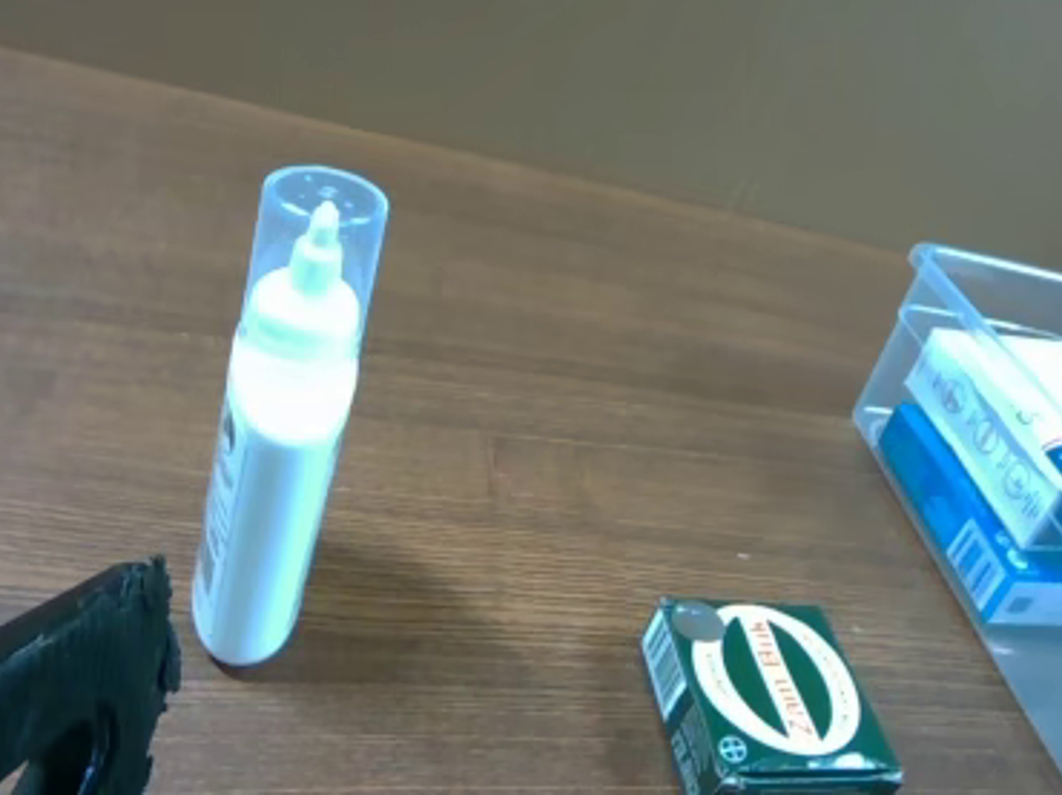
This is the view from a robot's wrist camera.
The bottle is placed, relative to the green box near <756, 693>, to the left in this shot.
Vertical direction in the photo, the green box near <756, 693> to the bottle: up.
